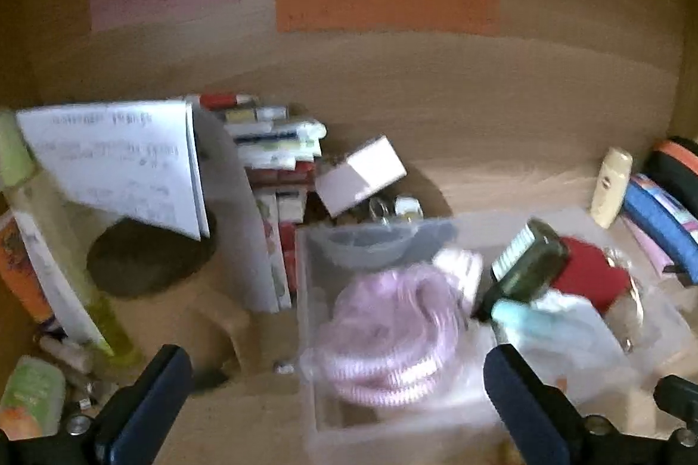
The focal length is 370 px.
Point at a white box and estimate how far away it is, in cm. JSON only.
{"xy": [362, 174], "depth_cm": 28.7}
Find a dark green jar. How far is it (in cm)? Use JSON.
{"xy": [529, 266], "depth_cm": 22.1}
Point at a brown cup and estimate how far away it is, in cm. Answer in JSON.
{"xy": [148, 257], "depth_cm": 18.7}
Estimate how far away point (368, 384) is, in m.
0.160
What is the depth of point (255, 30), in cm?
27.4
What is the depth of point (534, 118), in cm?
34.1
